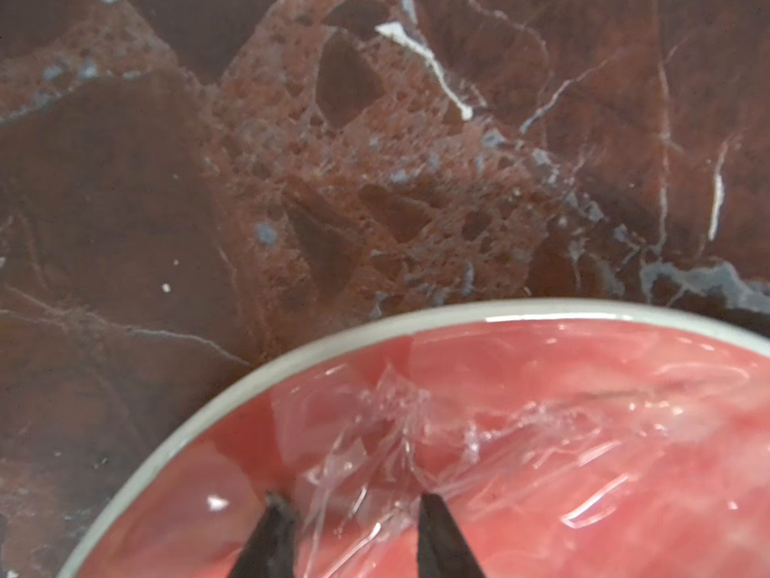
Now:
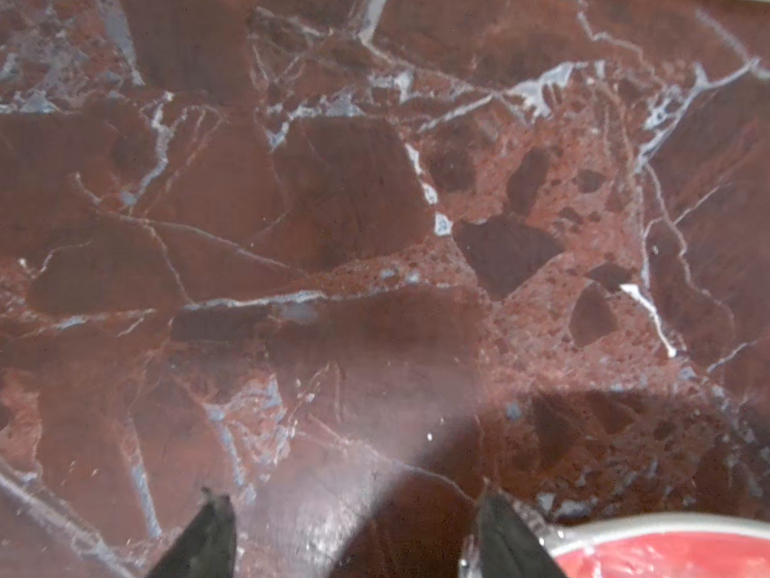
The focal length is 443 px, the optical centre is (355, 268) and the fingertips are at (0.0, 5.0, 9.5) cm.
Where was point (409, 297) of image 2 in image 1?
[90, 100]
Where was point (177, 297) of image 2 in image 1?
out of view
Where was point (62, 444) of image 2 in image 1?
out of view
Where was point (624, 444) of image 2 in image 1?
[424, 254]
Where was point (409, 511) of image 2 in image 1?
[163, 387]
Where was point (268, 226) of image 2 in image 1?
out of view
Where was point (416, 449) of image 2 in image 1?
[153, 307]
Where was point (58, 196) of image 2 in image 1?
out of view
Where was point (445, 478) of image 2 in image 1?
[199, 339]
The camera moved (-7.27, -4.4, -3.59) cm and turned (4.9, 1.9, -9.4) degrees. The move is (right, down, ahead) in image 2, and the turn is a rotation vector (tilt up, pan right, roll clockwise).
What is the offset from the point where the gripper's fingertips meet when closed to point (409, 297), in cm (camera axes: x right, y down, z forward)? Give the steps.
In image 1: (90, 100)
Lens distortion: small
With the camera's turn undone = (90, 100) rotated by (-4.9, -1.9, 9.4) degrees = (107, 98)
Shift in x = 107 - 409 = -302 px
Pixels from centre = 107 - 355 = -248 px
Depth = (focal length * move right - pixels from centre * move ahead) / shift = (443 * (-7.27) - (-248) * (-3.59)) / (-302) = (-3220.61 - 890.32) / (-302) = -4110.93 / (-302) = 13.6 cm
Right of the camera = (x - centre x) * depth / focal length = (409 - 355) * 13.6 / 443 = 1.7 cm
Down from the camera = (y - centre y) * depth / focal length = (297 - 268) * 13.6 / 443 = 0.9 cm
From the fingertips = (right, down, depth) - fingertips = (1.7, 0.9, 13.6) - (0.0, 5.0, 9.5) = (1.7, -4.1, 4.1) cm
Would closing now pinch that exact spot? no
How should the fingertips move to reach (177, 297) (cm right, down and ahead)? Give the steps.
In image 1: out of view, so can't triangulate
Depth: about 13.5 cm
Right of the camera = (x - centre x) * depth / focal length = (177 - 355) * 13.5 / 443 = -5.4 cm
Down from the camera = (y - centre y) * depth / focal length = (297 - 268) * 13.5 / 443 = 0.9 cm
From the fingertips = (right, down, depth) - fingertips = (-5.4, 0.9, 13.5) - (0.0, 5.0, 9.5) = (-5.4, -4.1, 4.0) cm
Would closing now pinch that exact spot? no
